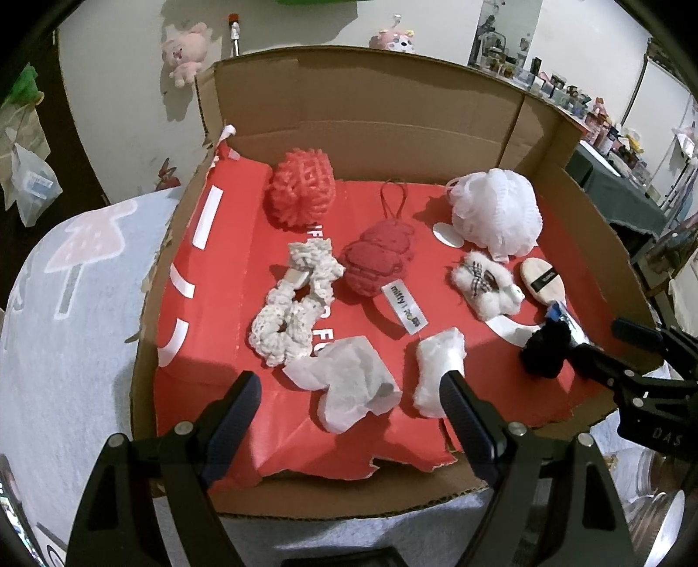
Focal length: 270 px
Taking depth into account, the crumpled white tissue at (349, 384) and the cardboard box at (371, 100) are 0.22 m apart.
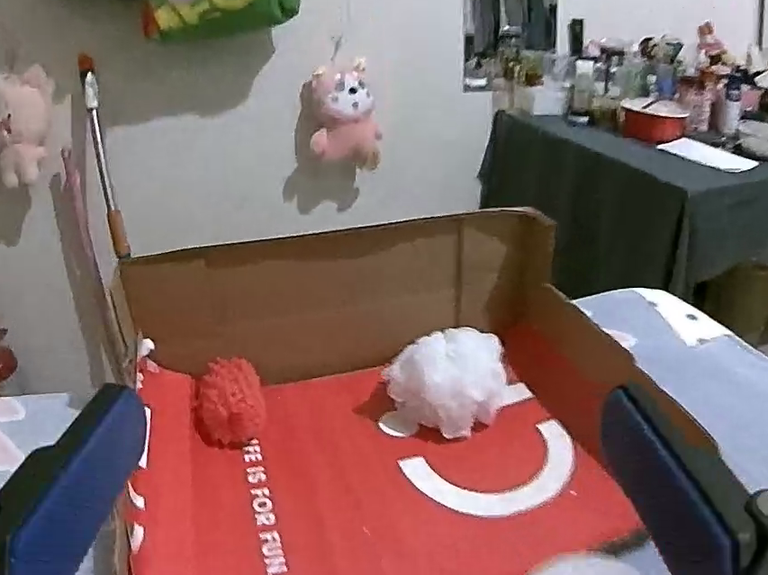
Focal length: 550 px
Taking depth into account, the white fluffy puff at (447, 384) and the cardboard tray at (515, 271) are 0.15 m apart.
